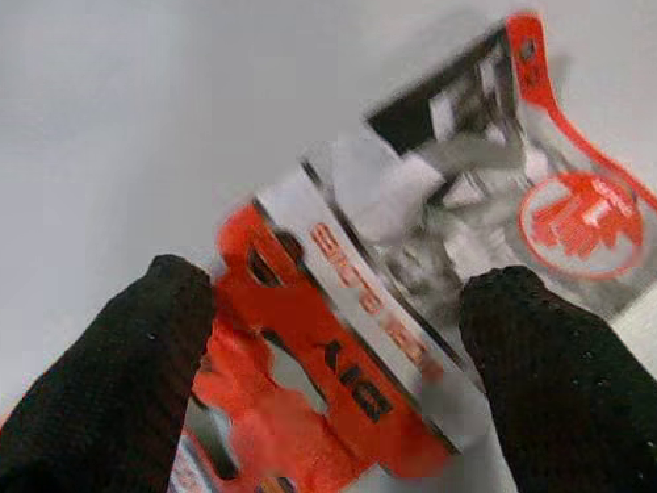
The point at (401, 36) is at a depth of 14 centimeters.
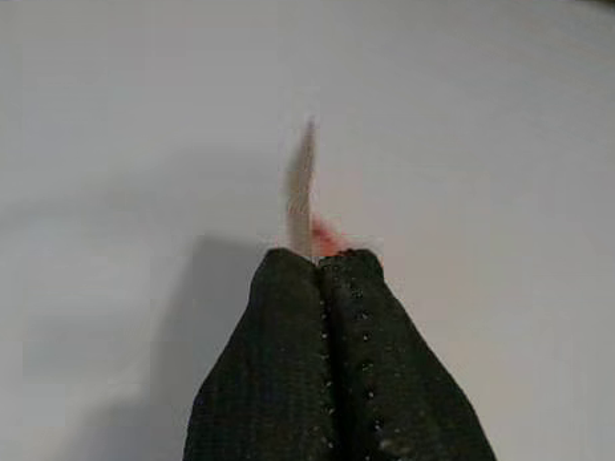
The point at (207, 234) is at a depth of 18 centimeters.
